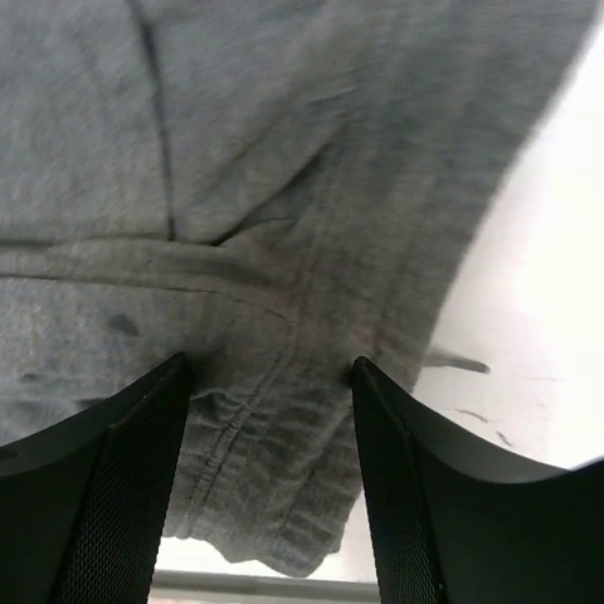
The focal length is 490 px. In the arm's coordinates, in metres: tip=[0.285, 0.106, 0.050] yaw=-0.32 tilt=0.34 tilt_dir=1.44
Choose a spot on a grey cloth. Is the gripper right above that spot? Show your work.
Grey cloth: at (246, 185)
Going straight down, the gripper lands at: (270, 354)
Offset right in the image ≈ -0.008 m
Offset up in the image ≈ 0.048 m
Image right, in the arm's axes = (cos(yaw), sin(yaw)) = (cos(-0.32), sin(-0.32)) = (0.949, -0.315)
Image up, in the arm's axes = (-sin(yaw), cos(yaw)) = (0.315, 0.949)
Move = offset right * image right + offset up * image up = -0.008 * (0.949, -0.315) + 0.048 * (0.315, 0.949) = (0.008, 0.048) m
New position = tip + move = (0.285, 0.106) + (0.008, 0.048) = (0.293, 0.154) m
Length of the move = sqrt(0.008^2 + 0.048^2) = 0.049 m
Lined up (within 0.02 m)? 0.049 >= 0.02, so no
